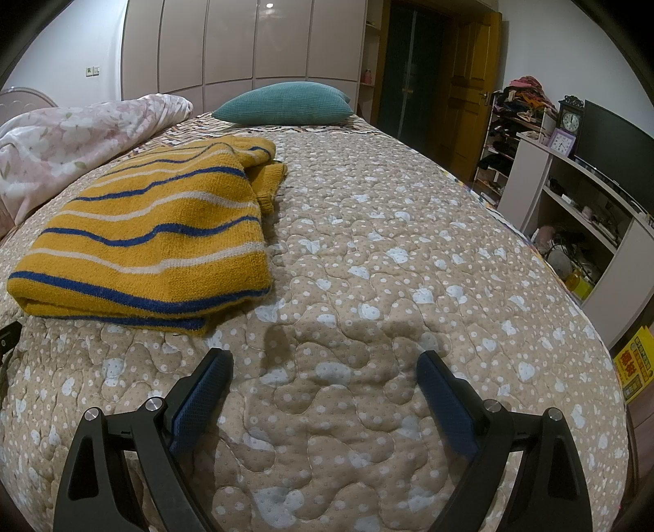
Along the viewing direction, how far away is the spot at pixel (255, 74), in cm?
The distance between the lens and the spot at pixel (255, 74) is 143.8 centimetres.
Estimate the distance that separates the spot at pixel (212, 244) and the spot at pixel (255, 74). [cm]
Taking depth into account, the spot at pixel (212, 244) and the spot at pixel (255, 74) are 215.9 centimetres apart.
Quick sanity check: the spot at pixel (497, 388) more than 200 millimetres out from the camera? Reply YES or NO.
NO
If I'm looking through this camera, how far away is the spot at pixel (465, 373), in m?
Relative to the camera, the spot at pixel (465, 373) sits at a depth of 0.105 metres.
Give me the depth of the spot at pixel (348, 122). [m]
Looking through the camera, the spot at pixel (348, 122) is about 0.761 metres away.
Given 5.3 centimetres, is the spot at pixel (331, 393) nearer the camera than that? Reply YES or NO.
NO
